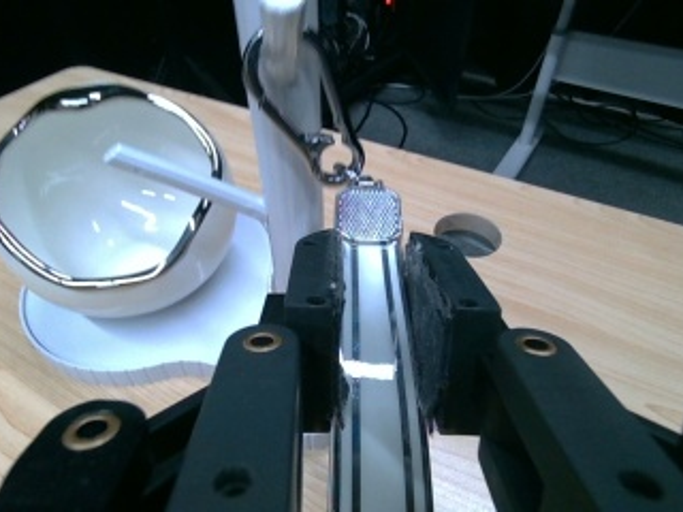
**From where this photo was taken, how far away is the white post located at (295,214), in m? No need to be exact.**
approximately 0.13 meters

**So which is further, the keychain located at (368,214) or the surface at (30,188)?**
the surface at (30,188)

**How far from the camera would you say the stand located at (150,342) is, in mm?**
approximately 268 millimeters

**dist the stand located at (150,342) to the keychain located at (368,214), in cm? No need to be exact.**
approximately 20 centimeters

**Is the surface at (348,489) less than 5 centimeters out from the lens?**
no

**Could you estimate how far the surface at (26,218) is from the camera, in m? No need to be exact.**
approximately 0.25 meters

